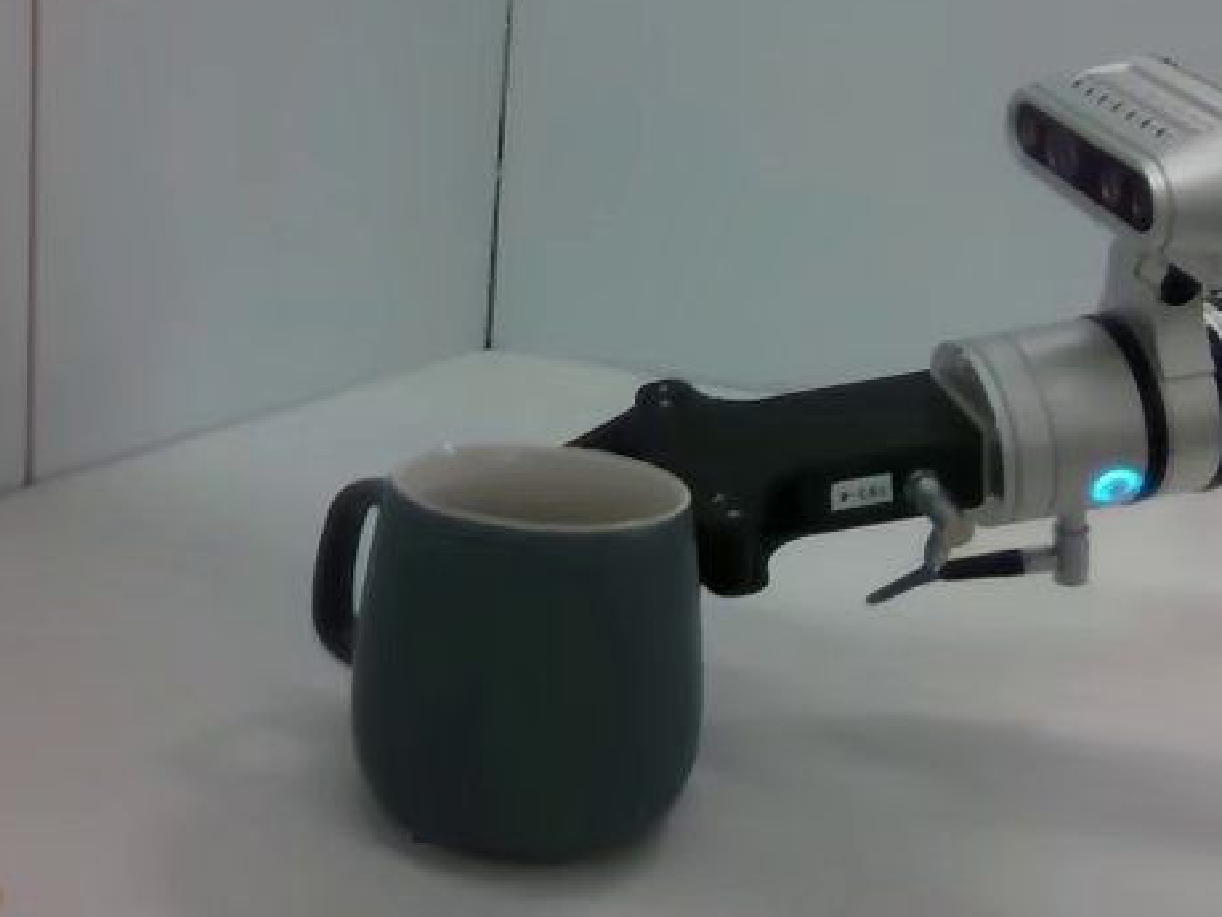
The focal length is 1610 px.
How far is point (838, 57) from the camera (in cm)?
85.5
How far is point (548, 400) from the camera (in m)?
0.870
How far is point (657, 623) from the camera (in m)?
0.399
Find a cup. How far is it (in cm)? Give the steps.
Location: (527, 663)
Edge pixels: (508, 445), (508, 862)
Apparent size = 862 - 445 = 417 px
Physical size ≈ 10.9 cm
Distance = focal length × physical size / apparent size = 1610 × 10.9 / 417 = 42.1 cm
